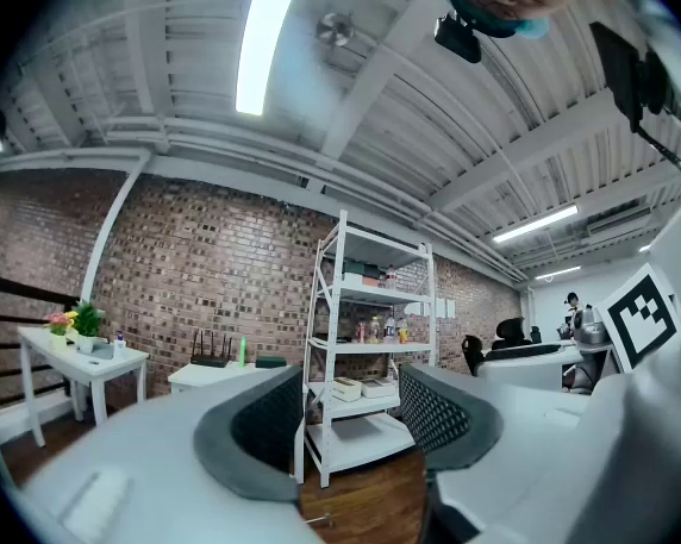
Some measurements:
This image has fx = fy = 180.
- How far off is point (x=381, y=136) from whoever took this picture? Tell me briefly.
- About 5.2 ft from the camera.
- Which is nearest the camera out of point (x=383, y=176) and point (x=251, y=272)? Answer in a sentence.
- Point (x=251, y=272) is nearer the lens.
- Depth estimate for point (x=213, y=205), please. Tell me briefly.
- Looks like 5.0 ft.
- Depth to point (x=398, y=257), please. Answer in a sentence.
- Its depth is about 5.6 ft.
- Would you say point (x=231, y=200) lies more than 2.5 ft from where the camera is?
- yep
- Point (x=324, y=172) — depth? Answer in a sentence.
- Point (x=324, y=172) sits about 5.5 ft away.
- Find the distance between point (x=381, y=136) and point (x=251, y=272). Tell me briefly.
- Around 6.1 ft, point to point.
